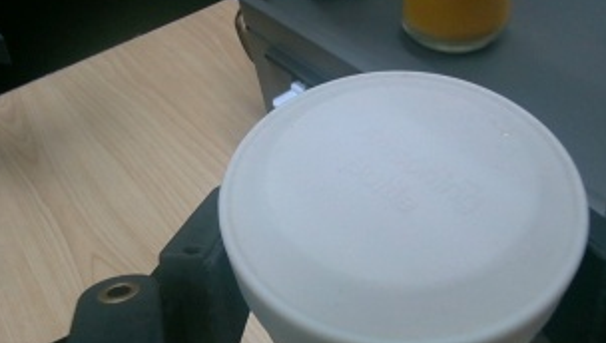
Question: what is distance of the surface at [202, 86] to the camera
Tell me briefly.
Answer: It's 50.8 centimeters away.

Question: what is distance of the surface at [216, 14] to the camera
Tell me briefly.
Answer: It's 62.3 centimeters away.

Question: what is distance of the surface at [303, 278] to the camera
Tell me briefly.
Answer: It's 5.4 centimeters away.

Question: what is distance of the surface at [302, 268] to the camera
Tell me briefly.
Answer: It's 5.5 centimeters away.

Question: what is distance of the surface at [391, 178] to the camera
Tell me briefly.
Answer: It's 6.3 centimeters away.

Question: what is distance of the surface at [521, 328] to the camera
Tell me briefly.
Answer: It's 4.8 centimeters away.

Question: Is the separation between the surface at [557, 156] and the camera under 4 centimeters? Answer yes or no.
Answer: No.

